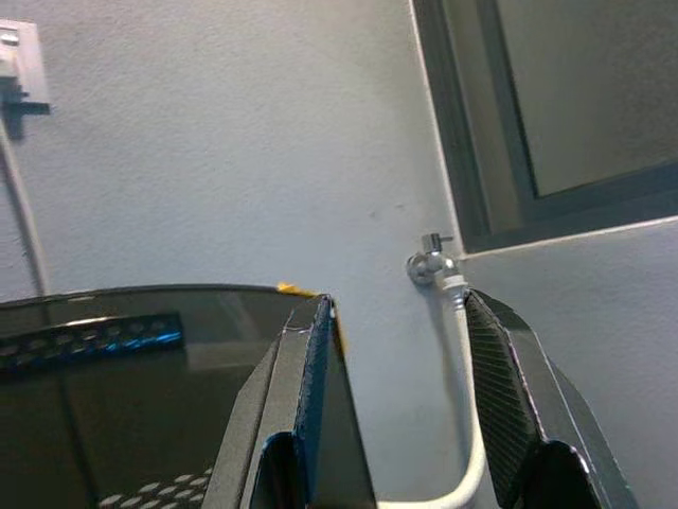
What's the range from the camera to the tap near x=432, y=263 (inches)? 27.8 in
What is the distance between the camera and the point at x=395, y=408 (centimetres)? 61.6 cm
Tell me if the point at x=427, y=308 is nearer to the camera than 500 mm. No
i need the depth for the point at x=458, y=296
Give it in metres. 0.710 m
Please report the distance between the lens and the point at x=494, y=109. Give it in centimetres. 77.5 cm
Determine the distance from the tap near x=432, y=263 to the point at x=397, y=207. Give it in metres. 0.111 m
